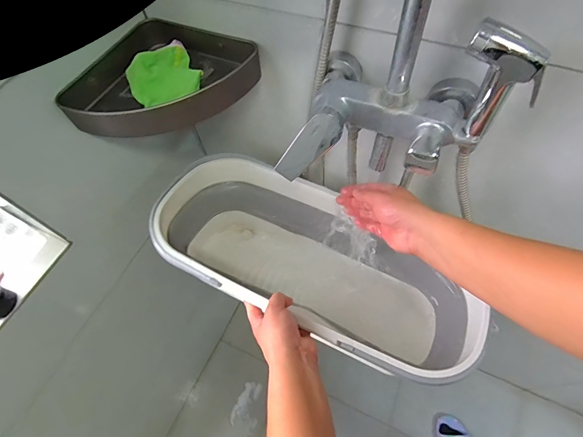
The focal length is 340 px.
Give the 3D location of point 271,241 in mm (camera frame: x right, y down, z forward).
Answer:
(-44, 50, 740)

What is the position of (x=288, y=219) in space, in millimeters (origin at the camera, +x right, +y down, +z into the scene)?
(-5, 3, 705)

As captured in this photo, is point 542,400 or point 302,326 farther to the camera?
point 542,400

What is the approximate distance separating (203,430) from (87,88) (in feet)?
4.287

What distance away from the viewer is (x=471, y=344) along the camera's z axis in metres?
0.494

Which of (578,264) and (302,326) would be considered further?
(302,326)

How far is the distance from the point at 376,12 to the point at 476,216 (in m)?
0.373

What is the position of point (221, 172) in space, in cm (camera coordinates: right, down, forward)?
(-13.4, -8.9, 65.0)

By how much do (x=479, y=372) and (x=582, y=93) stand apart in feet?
4.193

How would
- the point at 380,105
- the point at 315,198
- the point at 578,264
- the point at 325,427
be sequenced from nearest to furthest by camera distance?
the point at 578,264 → the point at 325,427 → the point at 380,105 → the point at 315,198

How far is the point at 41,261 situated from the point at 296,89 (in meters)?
0.503

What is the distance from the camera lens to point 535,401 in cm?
123.5

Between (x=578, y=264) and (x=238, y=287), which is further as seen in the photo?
(x=238, y=287)

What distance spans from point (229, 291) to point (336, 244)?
10.40 inches

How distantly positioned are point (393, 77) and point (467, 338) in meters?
0.395

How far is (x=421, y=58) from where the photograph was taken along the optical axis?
0.411 metres

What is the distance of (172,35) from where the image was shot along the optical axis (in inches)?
21.68

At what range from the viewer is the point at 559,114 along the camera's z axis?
38.1 centimetres

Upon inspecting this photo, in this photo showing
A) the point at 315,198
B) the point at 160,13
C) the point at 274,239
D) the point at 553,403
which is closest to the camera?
the point at 160,13

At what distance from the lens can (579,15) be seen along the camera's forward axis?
0.318 metres

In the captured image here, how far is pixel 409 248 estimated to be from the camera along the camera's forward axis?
43.0cm

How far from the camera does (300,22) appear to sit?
1.444 ft

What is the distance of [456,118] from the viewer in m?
0.399
